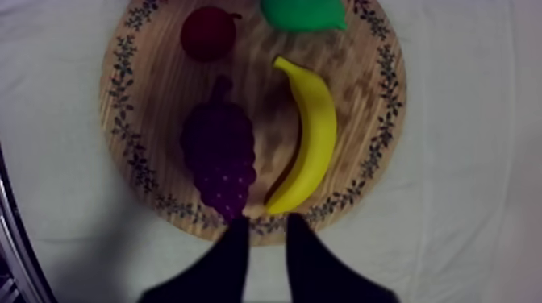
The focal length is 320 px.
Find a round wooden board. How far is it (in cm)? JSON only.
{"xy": [155, 82], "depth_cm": 26.0}
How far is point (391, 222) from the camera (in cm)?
36.1
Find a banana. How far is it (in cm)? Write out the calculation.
Position in the image: (313, 97)
Edges: (299, 204), (306, 69)
Span in the image = sqrt((306 - 299)^2 + (204 - 69)^2) = 135 px
True span ≈ 12.3 cm
Distance from the camera = focal length * true span / span in the image = 320 * 12.3 / 135 = 29.2 cm
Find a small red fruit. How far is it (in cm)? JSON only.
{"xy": [207, 35], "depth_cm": 22.9}
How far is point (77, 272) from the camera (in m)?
0.287
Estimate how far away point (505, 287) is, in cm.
42.4
